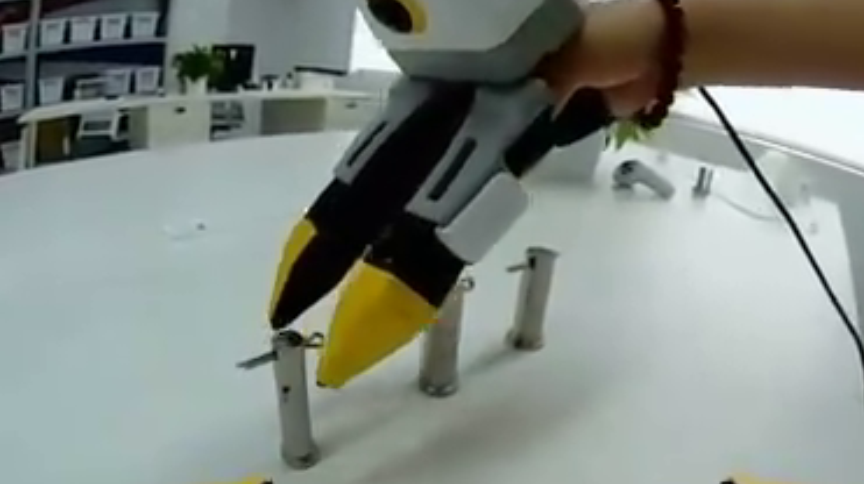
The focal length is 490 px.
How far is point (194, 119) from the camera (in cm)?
243.0
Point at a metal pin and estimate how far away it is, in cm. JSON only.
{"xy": [527, 333], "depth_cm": 32.0}
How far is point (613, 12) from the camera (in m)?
0.176
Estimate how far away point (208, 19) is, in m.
4.011
